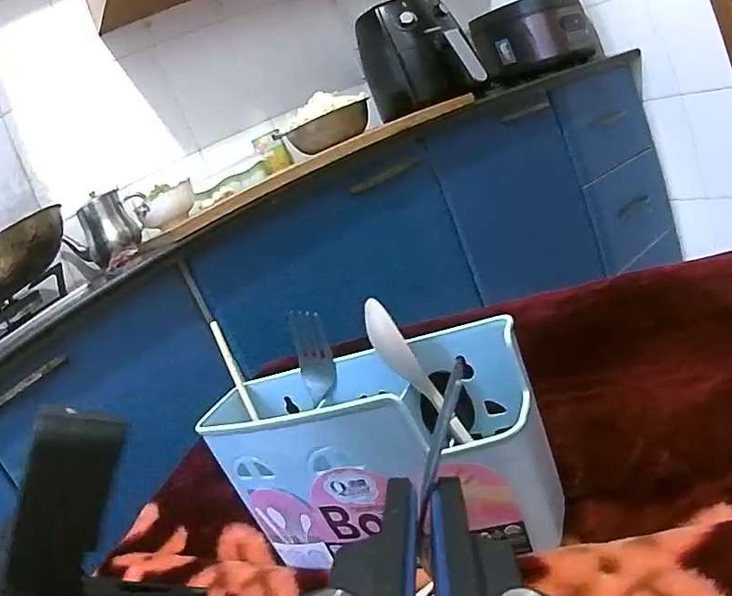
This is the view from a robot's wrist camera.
Give the depth of the surface at x=69, y=65 relative to the camera. Measure in centimeters. No need to be exact. The image puts the surface at x=69, y=65 at a depth of 109 cm.
I want to know how far the surface at x=123, y=473 is from the camera. Measure in centimeters. No need to be exact. The depth of the surface at x=123, y=473 is 73 cm.
Estimate the distance that separates the surface at x=69, y=65 and the surface at x=73, y=151. Measure in centimeters. No need to be exact. The estimated distance from the surface at x=73, y=151 to the surface at x=69, y=65 is 21 cm.
